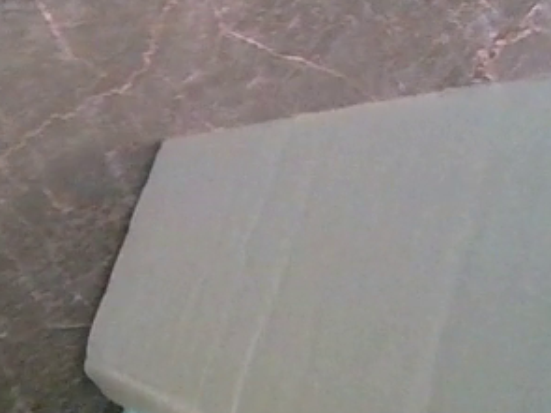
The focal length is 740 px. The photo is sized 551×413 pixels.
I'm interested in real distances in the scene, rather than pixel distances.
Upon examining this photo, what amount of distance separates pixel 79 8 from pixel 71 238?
38 millimetres

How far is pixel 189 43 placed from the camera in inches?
5.07

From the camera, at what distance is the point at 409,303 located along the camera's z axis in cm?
6.9

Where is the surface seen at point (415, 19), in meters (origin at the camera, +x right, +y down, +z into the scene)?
(0.030, -0.041, 0.161)

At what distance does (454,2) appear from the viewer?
168mm

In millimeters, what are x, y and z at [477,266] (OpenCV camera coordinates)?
(17, 5, 65)

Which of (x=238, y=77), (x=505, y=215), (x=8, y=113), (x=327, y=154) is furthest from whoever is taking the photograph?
(x=238, y=77)

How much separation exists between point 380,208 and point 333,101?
0.241ft

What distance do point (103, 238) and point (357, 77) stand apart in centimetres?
6.3

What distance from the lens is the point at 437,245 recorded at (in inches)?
2.71

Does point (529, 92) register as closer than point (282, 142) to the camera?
Yes

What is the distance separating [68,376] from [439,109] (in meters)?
0.074

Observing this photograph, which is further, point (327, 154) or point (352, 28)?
point (352, 28)

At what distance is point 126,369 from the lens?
10.5 cm

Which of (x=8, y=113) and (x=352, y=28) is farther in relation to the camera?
(x=352, y=28)

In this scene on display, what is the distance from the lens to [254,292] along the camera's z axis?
0.088 metres

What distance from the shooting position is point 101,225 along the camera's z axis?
119mm

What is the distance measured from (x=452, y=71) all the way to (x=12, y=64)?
0.324 feet

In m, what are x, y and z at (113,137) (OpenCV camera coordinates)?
(-0.027, -0.012, 0.120)

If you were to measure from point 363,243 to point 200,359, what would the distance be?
28 mm

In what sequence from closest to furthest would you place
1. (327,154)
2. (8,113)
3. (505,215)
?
(505,215), (327,154), (8,113)

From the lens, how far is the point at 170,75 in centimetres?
12.7

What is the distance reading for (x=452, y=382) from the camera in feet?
0.204
